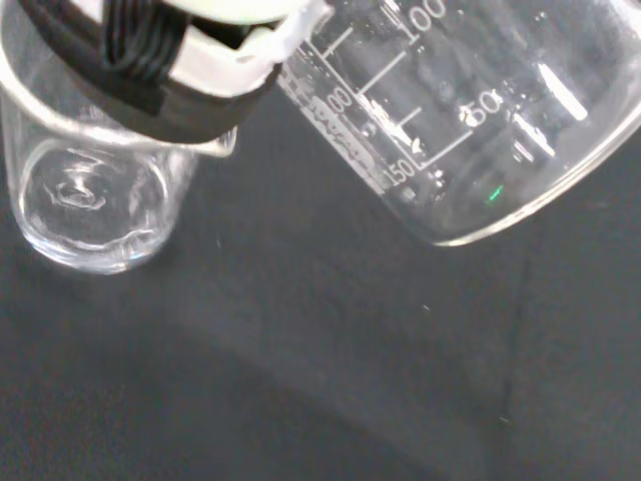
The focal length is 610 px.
What distance separates the point at (529, 243) from the camera? I need it in centimetres.

35.3 cm

Camera-wise, the point at (176, 350) or the point at (534, 370), which is closer?

The point at (176, 350)

Measure how far the point at (529, 243) and the point at (308, 363) are from each other. I need it in centimetres.

16.0 cm

Give the depth of the point at (537, 272) relative to the camera. I need it in centimetres.

34.5 cm

How far does the camera sit from the point at (180, 457)? I need it in centimetres.

23.1 cm

What's the distance to the point at (308, 363) from the camera position? I need it in centimetres.

26.7 cm

Checking: how far is the point at (534, 370) from the point at (180, 457)? I need it in centimetres.

18.1 cm

